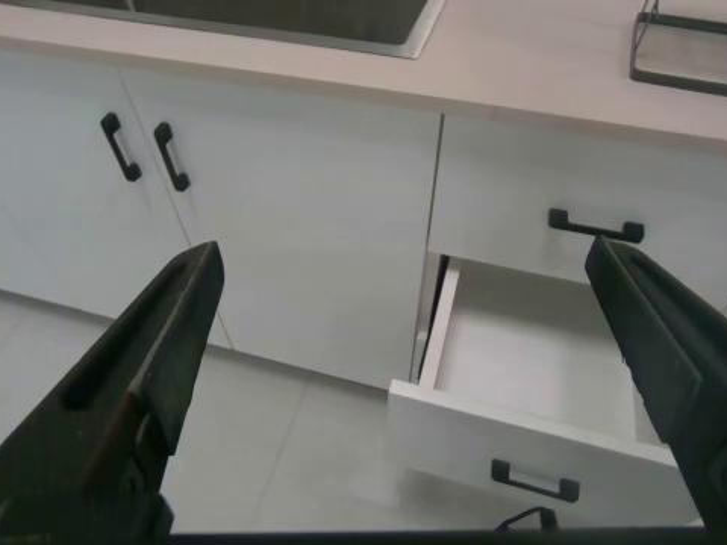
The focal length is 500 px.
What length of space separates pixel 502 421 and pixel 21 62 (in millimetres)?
722

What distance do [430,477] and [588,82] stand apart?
794 mm

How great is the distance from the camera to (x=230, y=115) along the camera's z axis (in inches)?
23.60

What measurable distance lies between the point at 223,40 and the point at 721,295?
2.200 ft

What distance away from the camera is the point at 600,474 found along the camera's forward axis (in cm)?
57.0

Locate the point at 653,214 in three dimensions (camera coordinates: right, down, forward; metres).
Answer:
(0.320, -0.065, 0.546)

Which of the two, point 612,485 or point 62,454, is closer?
point 62,454

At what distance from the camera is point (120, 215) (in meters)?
0.820

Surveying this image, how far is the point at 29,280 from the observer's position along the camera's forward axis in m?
1.097

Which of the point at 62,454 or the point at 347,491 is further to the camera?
the point at 347,491

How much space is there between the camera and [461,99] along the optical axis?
1.615 ft

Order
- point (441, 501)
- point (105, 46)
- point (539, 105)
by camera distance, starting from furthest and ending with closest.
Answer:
point (441, 501) → point (105, 46) → point (539, 105)

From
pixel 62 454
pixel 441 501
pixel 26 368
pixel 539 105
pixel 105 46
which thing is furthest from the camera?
pixel 26 368

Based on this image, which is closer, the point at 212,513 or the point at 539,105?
the point at 539,105

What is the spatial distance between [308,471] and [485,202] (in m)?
0.708

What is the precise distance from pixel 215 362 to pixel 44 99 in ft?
2.236

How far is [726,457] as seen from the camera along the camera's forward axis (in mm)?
79

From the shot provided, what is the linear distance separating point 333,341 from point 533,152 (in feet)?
1.778

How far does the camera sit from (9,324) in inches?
49.14

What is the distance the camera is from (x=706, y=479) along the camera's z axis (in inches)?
3.32

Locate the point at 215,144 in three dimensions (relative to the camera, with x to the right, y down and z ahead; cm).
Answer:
(-19.0, -16.5, 64.1)

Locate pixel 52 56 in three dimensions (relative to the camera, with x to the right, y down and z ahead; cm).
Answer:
(-36.2, -25.1, 58.1)

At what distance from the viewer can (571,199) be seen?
1.840 ft
